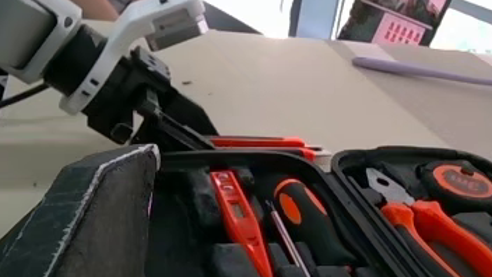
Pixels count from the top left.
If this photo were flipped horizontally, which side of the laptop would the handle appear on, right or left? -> right
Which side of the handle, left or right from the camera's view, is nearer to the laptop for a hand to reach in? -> right
